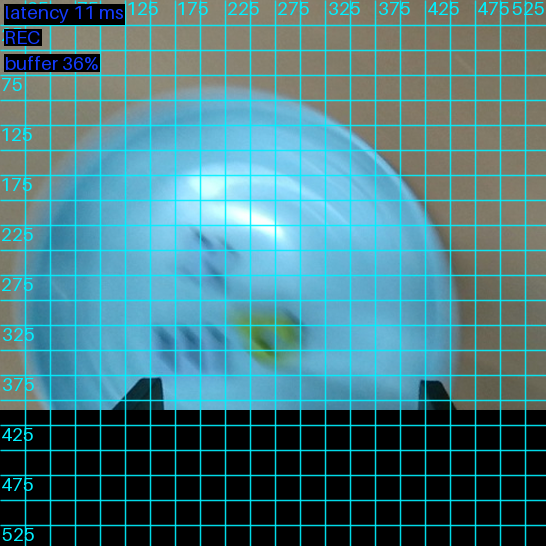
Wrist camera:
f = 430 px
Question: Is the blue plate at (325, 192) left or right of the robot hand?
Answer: Right, judging by the image.

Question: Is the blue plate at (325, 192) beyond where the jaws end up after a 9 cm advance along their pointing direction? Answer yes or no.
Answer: no

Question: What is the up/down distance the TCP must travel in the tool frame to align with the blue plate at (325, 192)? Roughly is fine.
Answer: Estimate: 8 cm up.

